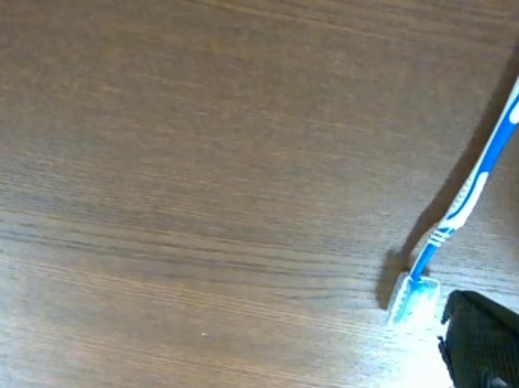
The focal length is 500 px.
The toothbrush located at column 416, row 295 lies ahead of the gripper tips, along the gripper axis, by 16 cm.
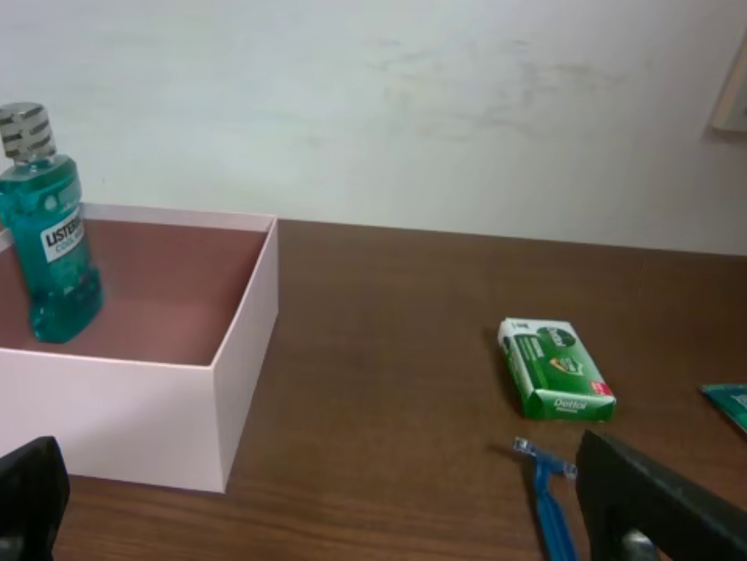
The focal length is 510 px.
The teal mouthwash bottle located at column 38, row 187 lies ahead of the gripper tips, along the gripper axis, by 26 cm.
